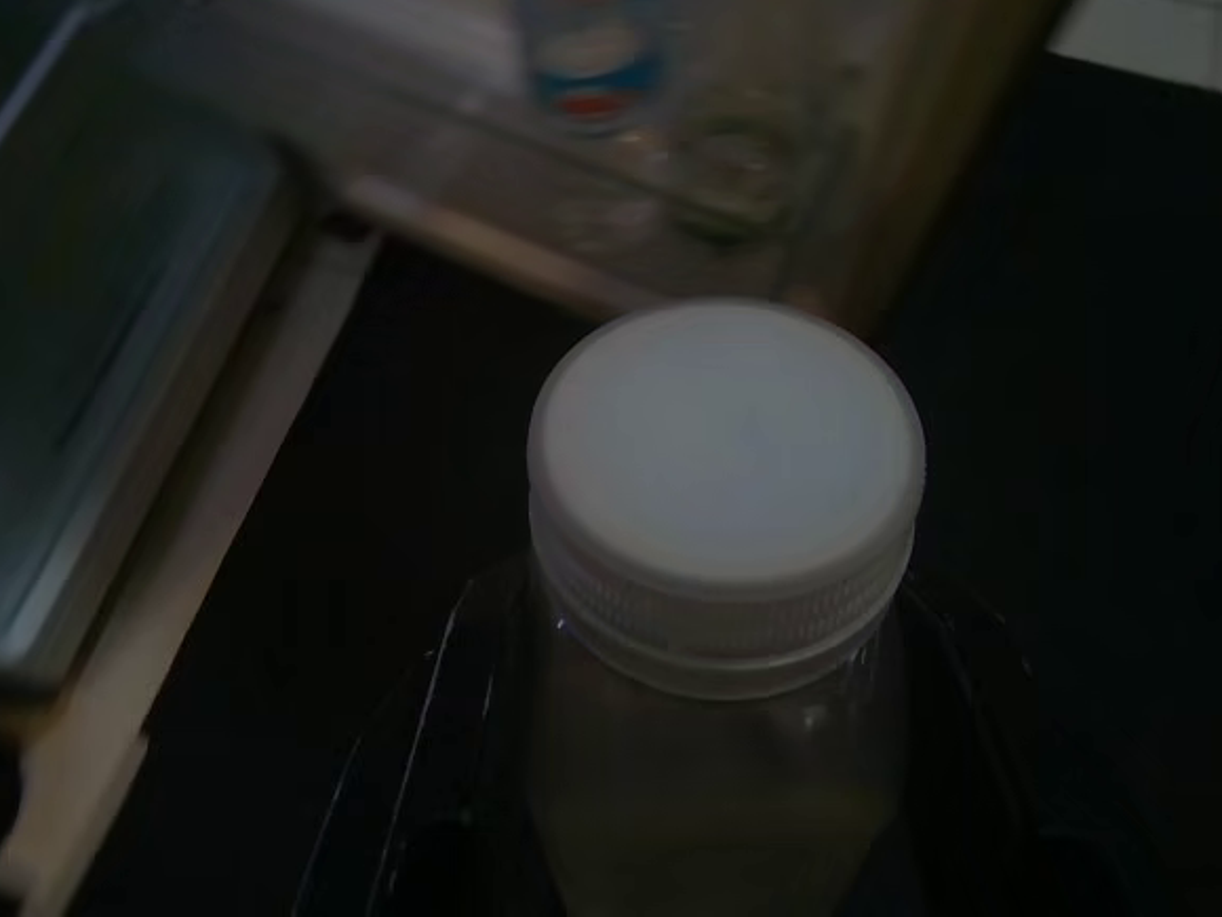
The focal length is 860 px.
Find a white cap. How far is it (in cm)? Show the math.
Location: (725, 454)
Edges: (531, 499), (917, 499)
Apparent size = 917 - 531 = 386 px
True size ≈ 3.2 cm
Distance = focal length · true size / apparent size = 860 · 3.2 / 386 = 7.1 cm
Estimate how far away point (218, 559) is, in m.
0.41
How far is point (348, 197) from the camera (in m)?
0.43
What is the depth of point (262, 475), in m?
0.42
